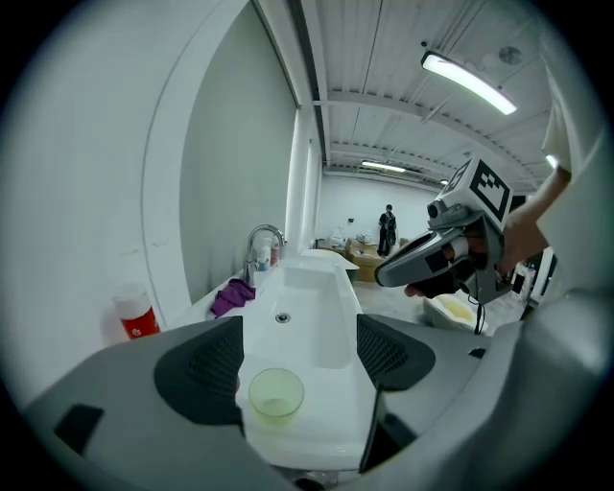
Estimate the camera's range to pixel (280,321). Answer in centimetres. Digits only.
57.5
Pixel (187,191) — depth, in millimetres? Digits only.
415
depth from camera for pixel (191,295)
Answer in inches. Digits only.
18.7
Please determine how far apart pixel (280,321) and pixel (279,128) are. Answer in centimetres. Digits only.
152.9
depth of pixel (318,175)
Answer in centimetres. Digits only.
341.1
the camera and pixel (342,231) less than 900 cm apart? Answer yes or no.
Yes.
